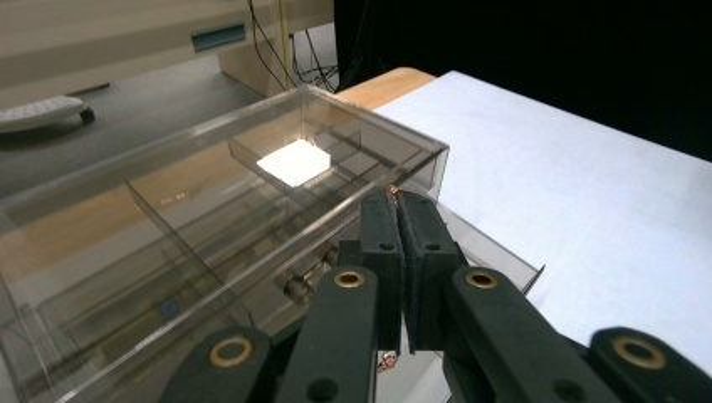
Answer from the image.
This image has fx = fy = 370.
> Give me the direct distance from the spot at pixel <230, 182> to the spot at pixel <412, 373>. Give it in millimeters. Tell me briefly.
Close to 171 mm.
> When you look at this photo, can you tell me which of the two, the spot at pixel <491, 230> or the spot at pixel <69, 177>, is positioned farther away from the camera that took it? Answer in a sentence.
The spot at pixel <491, 230> sits farther back.
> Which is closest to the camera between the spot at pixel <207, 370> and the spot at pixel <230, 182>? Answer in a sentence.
The spot at pixel <207, 370> is in front.
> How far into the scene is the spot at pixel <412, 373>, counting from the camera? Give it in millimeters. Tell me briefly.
Maybe 226 mm.
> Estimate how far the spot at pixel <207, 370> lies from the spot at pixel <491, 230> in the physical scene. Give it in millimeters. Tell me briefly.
Roughly 301 mm.
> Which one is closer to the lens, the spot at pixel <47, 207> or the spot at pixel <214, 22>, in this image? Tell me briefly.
The spot at pixel <47, 207>, by the look of it.
